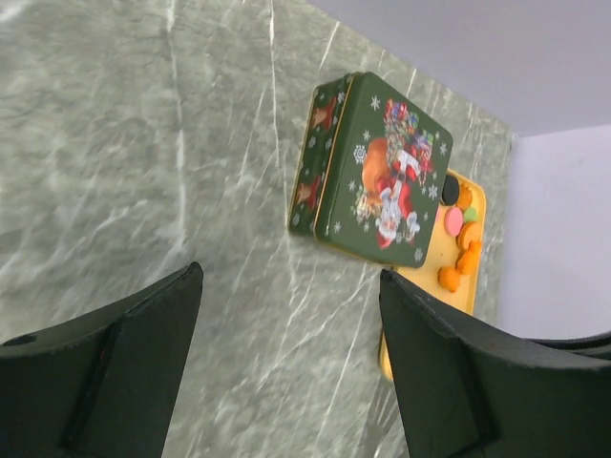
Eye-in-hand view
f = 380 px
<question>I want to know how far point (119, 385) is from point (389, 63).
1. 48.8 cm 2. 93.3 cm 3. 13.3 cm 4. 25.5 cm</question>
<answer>1</answer>
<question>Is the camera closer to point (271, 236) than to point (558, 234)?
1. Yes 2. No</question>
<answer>1</answer>
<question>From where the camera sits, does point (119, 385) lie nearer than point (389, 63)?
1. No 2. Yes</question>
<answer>2</answer>
